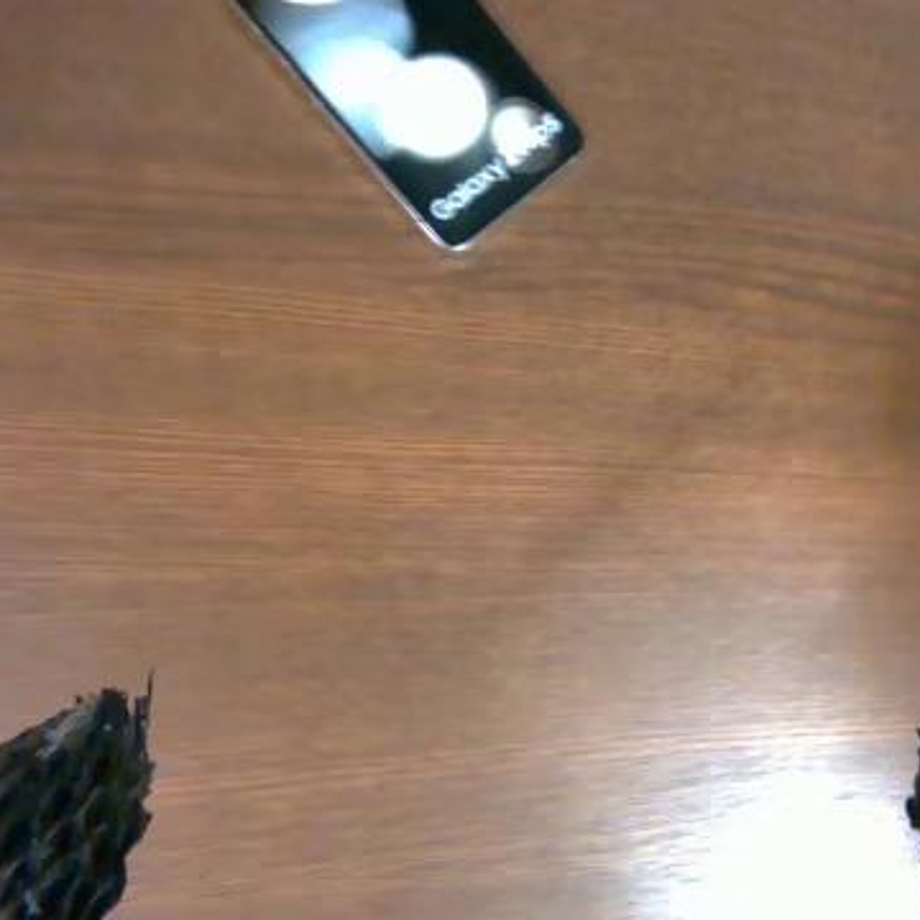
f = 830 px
Give the distance from the end effector fingertips to the phone near <412, 67>. Measure in centimeters. Just the number.
=> 25.7
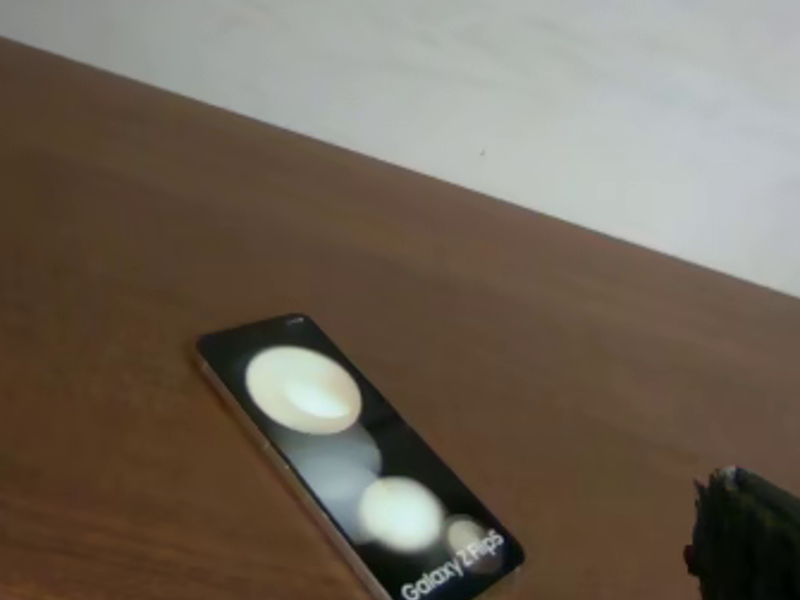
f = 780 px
Give the distance from the end effector fingertips to the phone near <431, 550>. Measure in centimeters. Just the number.
=> 23.4
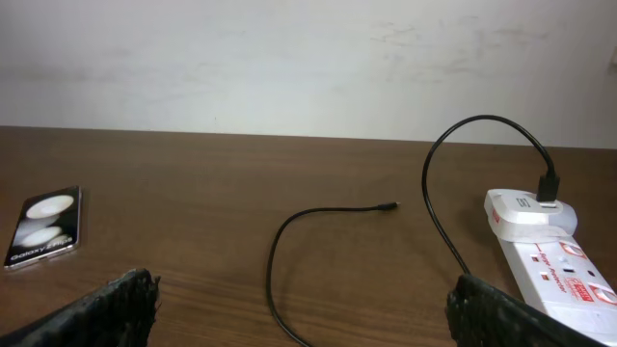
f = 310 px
Give the distance from the end effector fingertips to the phone near <45, 236>. Measure in centimeters. Just the number.
=> 43.9
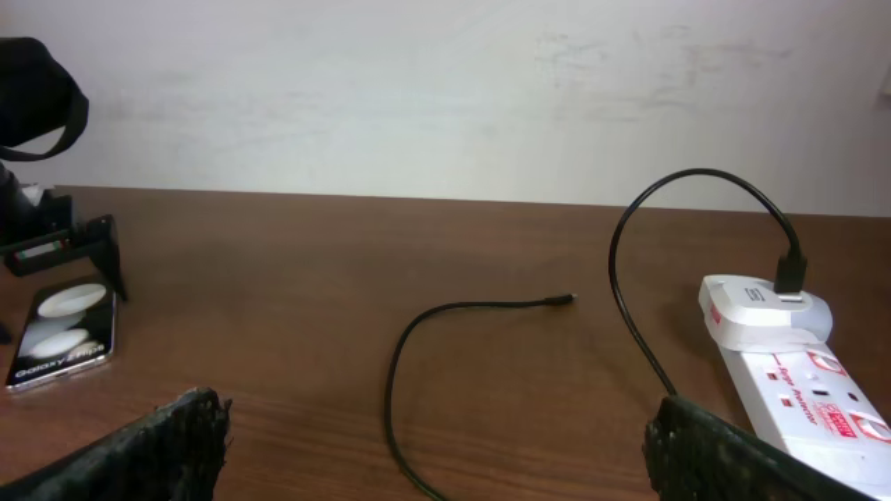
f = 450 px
Give the distance from the end effector fingertips to the phone near <66, 343>. Measure in centimeters. Just the number.
=> 43.9
